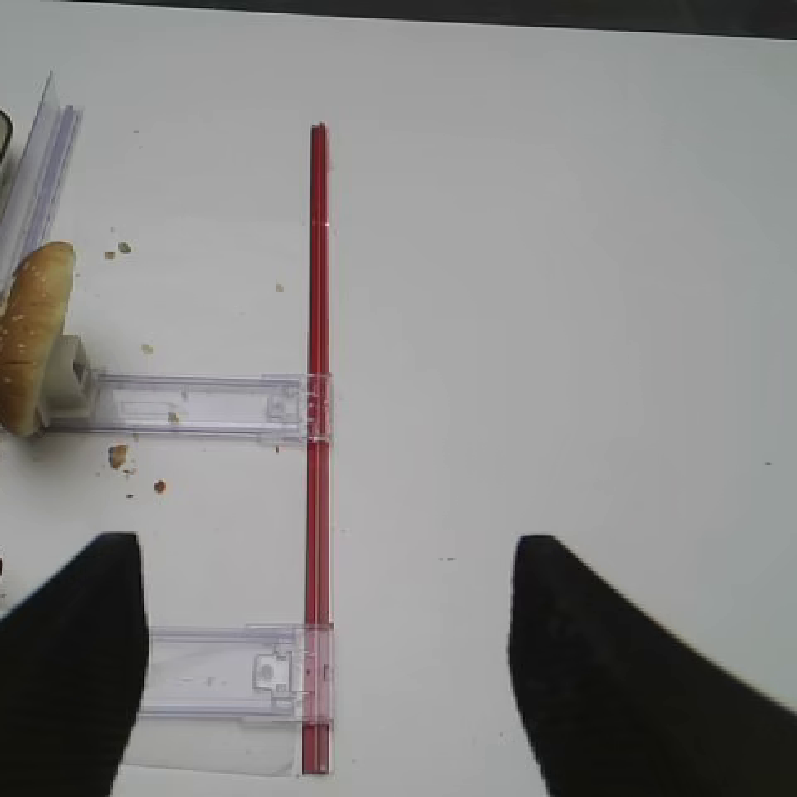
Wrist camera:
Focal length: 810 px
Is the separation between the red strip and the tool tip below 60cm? Yes
